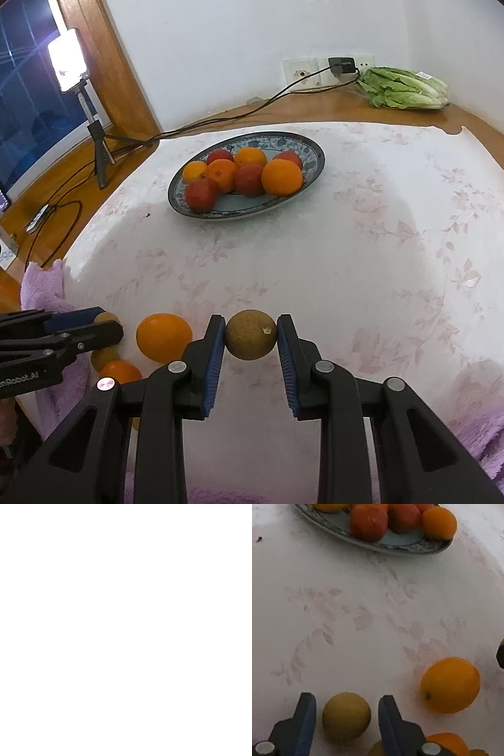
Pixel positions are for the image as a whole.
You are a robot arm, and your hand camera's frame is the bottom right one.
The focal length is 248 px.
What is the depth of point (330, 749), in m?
0.12
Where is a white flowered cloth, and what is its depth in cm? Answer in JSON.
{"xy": [274, 612], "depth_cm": 15.1}
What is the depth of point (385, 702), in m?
0.11
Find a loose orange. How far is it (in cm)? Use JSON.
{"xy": [450, 684], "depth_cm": 12.5}
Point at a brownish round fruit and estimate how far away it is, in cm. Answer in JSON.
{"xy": [346, 716], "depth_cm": 11.2}
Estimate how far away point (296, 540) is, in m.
0.19
